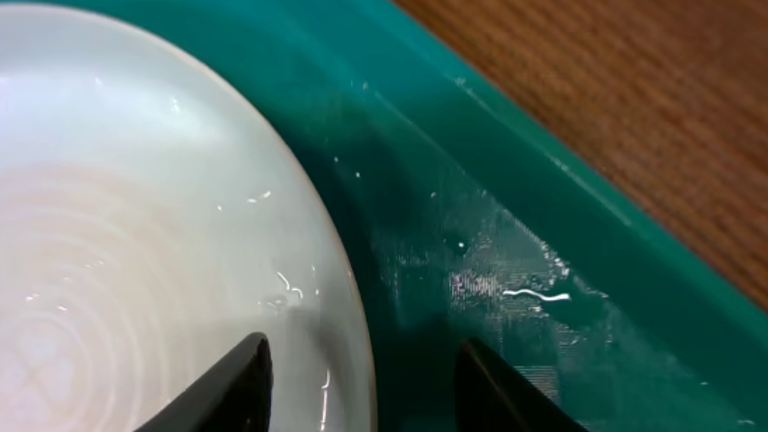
**If the camera were level and pointing due south, would the white plate at 120,208 be toward the west or east?**
East

**If I flick the white plate at 120,208 sideways toward whichever left-or-right border of the image is closest, does it go left or right?**
Left

